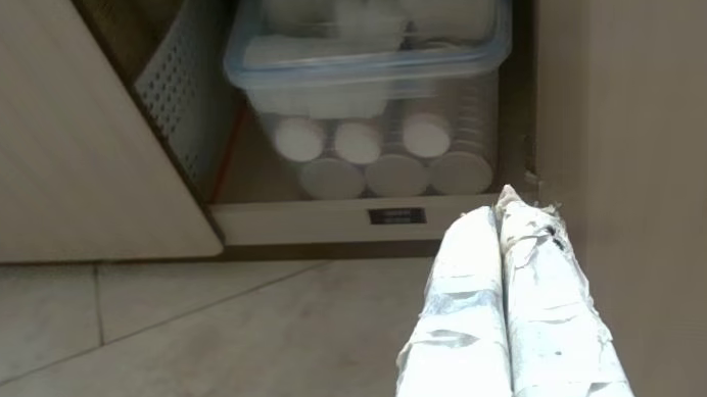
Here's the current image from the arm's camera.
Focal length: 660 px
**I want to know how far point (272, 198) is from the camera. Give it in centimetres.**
89.7 centimetres

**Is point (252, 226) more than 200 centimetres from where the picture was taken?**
no

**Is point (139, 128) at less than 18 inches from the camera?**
no

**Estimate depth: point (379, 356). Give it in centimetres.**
80.7 centimetres

